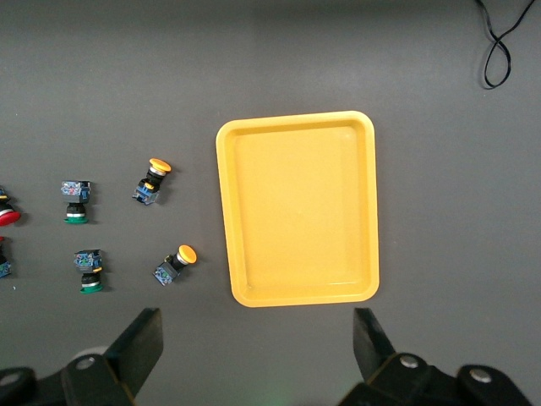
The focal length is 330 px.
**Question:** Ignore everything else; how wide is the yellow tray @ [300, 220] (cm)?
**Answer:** 26.8 cm

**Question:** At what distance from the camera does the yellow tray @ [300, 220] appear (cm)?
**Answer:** 59.8 cm

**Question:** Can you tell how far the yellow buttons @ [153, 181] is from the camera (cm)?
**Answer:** 57.5 cm

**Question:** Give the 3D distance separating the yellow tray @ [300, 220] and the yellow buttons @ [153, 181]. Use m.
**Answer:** 0.271 m

